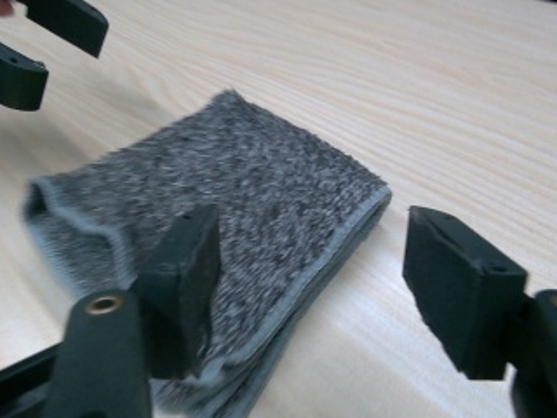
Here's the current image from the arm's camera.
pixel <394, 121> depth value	11 inches
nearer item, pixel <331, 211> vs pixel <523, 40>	pixel <331, 211>
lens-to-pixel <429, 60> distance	13 inches
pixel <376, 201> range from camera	7 inches
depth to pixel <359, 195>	7 inches
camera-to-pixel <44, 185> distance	8 inches
